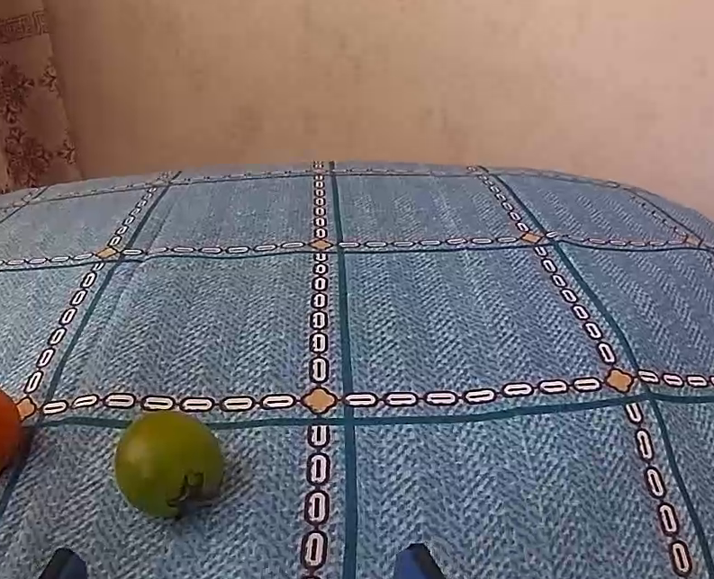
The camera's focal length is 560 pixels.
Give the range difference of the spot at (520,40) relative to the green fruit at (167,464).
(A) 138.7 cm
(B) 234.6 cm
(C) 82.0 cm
C
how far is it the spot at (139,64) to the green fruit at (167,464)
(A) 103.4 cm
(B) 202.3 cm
A
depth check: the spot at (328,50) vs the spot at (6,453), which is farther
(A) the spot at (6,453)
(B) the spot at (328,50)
B
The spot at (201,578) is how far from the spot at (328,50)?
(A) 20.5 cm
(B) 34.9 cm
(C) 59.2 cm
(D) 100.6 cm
D
